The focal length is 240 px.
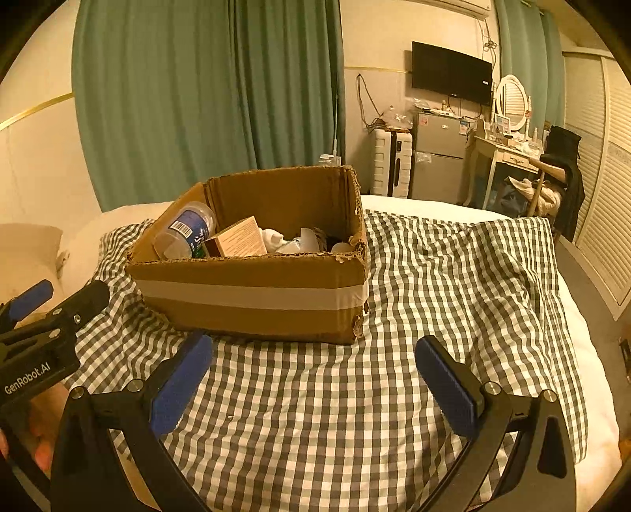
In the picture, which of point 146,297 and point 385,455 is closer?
point 385,455

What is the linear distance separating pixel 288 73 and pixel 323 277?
2.146 metres

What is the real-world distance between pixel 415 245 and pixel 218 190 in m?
0.361

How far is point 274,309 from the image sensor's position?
23.6 cm

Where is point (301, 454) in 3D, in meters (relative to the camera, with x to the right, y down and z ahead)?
(-0.014, 0.191, 0.190)

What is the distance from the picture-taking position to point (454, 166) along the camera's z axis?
1462 mm

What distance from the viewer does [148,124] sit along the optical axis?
87.2 cm

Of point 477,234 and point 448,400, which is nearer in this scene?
point 448,400

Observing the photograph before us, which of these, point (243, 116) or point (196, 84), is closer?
point (196, 84)

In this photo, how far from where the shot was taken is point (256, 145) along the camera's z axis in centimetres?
200.9

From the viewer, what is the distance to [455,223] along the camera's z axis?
1.479ft

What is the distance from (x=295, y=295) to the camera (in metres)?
0.221

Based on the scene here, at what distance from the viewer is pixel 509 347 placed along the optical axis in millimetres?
198

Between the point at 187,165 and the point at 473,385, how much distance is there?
5.278 feet

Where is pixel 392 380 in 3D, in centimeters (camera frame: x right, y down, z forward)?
(8.7, 13.1, 24.4)

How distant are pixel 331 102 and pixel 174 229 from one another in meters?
1.951

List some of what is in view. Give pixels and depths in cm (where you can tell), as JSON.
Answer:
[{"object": "checked cloth", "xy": [323, 410], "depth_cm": 22.9}, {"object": "suitcase", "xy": [391, 161], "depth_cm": 152.7}, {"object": "clear plastic jar", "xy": [185, 230]}, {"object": "fridge", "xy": [438, 157], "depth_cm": 144.3}, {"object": "open cardboard box", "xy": [252, 292], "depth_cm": 22.1}, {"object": "small brown carton", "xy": [239, 238], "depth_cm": 31.6}]

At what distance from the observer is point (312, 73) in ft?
5.085
